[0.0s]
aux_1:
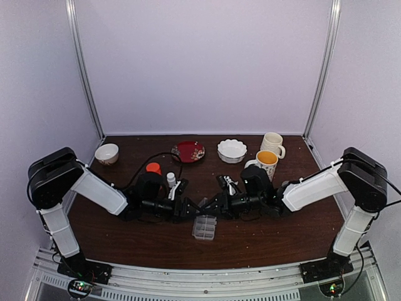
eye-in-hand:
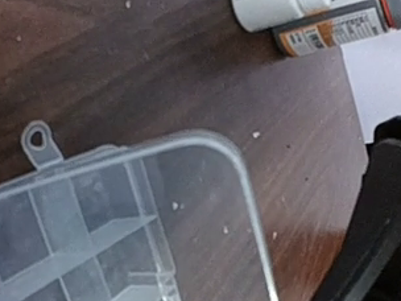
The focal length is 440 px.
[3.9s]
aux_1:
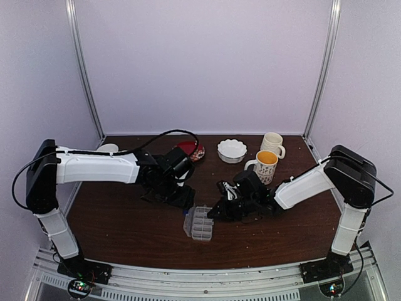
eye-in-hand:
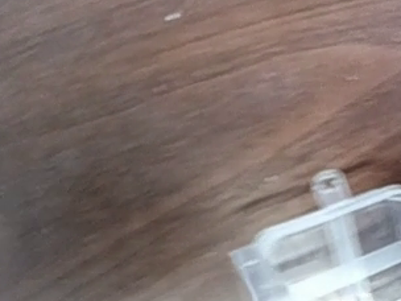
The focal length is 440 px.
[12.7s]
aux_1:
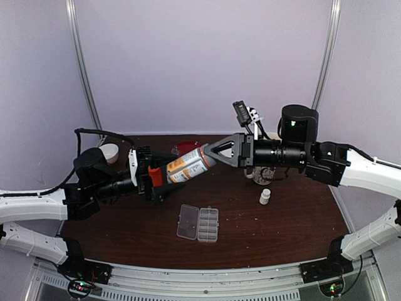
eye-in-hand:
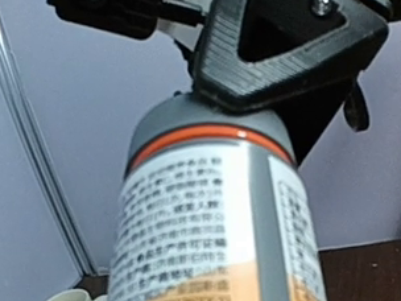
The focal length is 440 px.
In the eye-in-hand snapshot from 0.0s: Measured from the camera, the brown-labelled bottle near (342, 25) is 309 mm away.
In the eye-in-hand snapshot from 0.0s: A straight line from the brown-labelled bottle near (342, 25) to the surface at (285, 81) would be 65 mm long.
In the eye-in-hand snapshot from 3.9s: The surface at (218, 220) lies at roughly 159 mm from the camera.
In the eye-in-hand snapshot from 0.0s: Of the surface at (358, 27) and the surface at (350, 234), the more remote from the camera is the surface at (358, 27).
